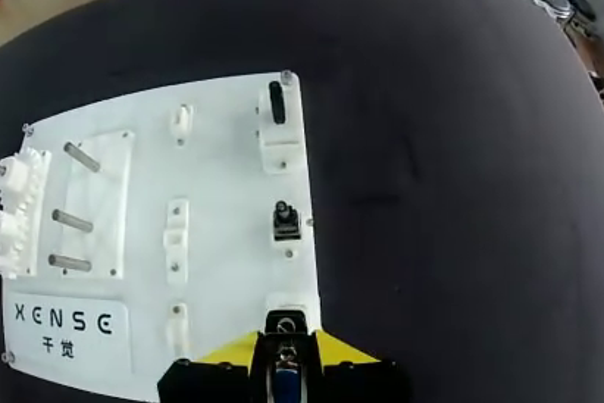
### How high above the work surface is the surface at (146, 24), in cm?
0.0 cm

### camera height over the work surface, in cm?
21.2 cm

